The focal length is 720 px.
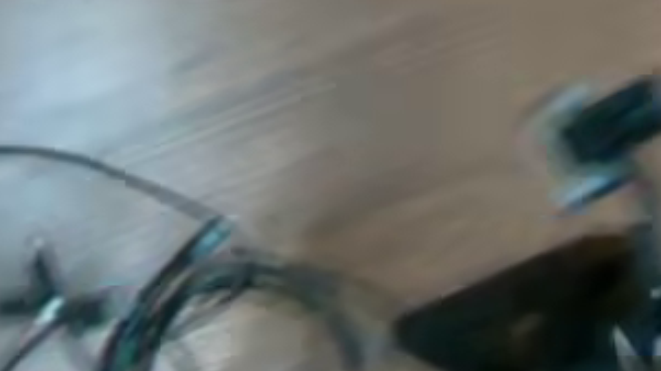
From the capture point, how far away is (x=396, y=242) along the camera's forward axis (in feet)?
1.567

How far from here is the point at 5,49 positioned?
0.367 m

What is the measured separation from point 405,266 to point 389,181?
0.187ft

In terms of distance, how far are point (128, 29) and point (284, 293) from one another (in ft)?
0.594

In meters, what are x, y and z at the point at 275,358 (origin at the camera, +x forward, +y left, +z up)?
(0.434, 0.033, -0.102)

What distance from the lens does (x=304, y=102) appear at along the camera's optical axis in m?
0.450

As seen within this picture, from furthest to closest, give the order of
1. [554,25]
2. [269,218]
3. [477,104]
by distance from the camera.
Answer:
[554,25] > [477,104] > [269,218]

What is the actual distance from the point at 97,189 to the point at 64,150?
0.091 feet

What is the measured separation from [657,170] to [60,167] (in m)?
0.473

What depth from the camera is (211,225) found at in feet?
1.372

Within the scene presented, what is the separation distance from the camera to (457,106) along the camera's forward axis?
50.7 centimetres

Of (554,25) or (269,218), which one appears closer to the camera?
(269,218)

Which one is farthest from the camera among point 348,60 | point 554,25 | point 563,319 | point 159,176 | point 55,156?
point 554,25

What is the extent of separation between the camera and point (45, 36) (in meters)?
0.377

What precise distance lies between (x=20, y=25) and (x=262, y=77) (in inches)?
5.58

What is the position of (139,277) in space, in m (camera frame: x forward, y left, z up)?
(0.397, 0.106, -0.050)

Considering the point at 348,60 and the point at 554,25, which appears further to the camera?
the point at 554,25

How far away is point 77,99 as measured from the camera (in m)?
0.384

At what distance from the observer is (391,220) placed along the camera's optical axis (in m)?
0.476

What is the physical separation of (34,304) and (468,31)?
1.112 feet

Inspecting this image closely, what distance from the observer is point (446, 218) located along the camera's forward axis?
1.633ft

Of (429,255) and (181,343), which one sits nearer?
(181,343)

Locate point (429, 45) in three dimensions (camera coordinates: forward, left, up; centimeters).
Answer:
(49.7, -6.9, 9.9)
